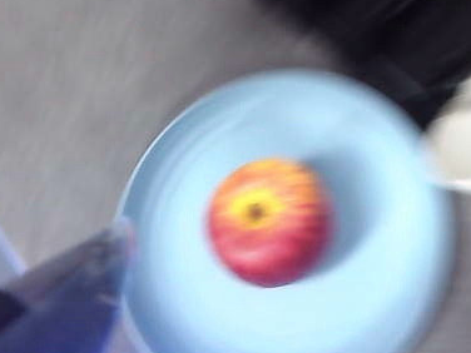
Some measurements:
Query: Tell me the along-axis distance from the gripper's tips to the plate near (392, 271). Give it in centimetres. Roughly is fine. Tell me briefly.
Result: 17 centimetres or so.
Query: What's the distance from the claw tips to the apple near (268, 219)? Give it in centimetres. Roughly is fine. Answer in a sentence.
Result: The fingertips are 16 centimetres from the apple near (268, 219).
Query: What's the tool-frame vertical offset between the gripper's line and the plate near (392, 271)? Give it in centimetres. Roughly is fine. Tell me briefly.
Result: 13 centimetres down.
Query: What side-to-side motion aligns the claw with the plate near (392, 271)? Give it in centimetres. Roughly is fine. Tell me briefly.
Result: Just about 5 centimetres right.
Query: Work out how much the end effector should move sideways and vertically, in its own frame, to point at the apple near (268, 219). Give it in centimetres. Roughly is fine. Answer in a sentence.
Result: The in-plane displacement from the gripper axis to the apple near (268, 219) amounts to 2 centimetres left and 8 centimetres down.
